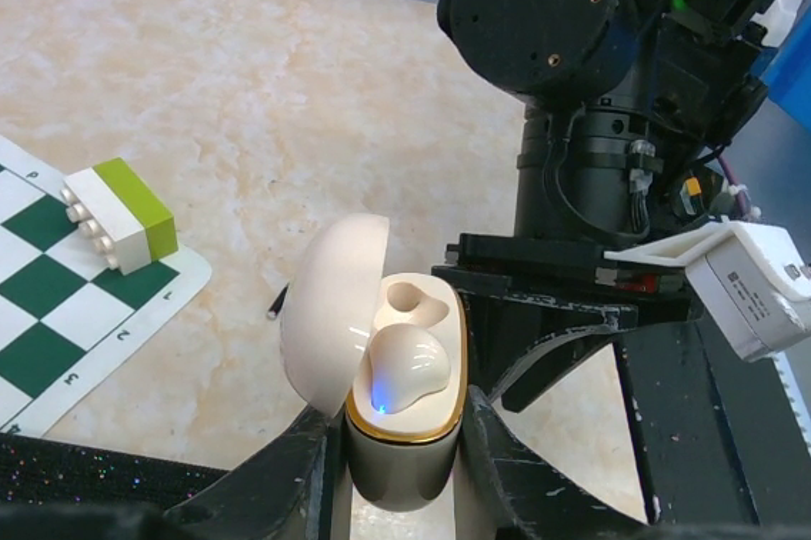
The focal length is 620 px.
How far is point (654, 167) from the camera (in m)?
0.271
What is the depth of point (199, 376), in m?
0.353
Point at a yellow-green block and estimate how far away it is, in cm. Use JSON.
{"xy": [116, 172], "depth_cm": 38.8}
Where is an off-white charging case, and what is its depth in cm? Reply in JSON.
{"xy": [371, 327], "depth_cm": 10.8}
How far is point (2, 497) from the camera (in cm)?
26.3
